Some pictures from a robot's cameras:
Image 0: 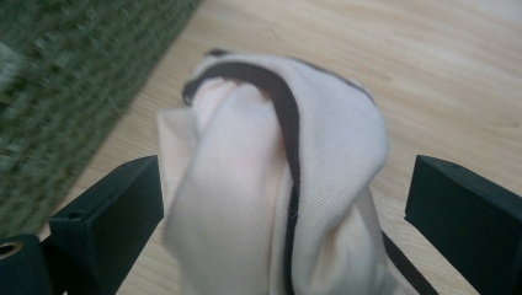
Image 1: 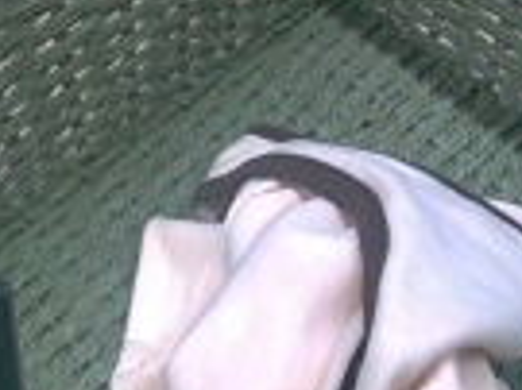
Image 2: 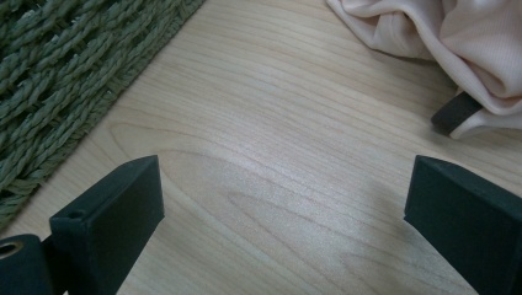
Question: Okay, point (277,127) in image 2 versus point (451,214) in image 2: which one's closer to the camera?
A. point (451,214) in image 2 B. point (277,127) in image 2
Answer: A. point (451,214) in image 2

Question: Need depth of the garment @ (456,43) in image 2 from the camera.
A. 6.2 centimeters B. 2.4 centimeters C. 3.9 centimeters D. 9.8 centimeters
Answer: D. 9.8 centimeters

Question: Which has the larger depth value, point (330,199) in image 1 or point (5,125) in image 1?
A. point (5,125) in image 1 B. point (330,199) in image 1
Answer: A. point (5,125) in image 1

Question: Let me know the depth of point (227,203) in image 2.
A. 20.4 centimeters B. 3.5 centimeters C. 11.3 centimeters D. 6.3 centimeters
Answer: C. 11.3 centimeters

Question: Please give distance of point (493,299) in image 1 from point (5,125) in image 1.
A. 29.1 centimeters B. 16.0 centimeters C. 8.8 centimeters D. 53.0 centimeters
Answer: B. 16.0 centimeters

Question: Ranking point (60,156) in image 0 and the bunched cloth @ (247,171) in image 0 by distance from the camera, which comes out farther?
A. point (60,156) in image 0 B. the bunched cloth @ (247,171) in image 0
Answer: A. point (60,156) in image 0

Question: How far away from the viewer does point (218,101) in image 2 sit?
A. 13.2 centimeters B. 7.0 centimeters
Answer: A. 13.2 centimeters

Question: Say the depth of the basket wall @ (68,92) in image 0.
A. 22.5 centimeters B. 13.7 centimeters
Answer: B. 13.7 centimeters

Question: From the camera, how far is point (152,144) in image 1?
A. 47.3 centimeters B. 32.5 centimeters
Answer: B. 32.5 centimeters

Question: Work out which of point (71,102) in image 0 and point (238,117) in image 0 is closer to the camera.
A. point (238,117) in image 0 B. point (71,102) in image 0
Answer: A. point (238,117) in image 0

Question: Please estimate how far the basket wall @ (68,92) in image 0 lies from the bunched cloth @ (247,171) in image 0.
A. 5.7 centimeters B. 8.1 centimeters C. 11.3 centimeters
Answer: C. 11.3 centimeters

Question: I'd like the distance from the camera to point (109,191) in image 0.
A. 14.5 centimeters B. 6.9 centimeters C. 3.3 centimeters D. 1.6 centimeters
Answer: B. 6.9 centimeters

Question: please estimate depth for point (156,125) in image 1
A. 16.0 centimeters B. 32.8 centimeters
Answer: B. 32.8 centimeters

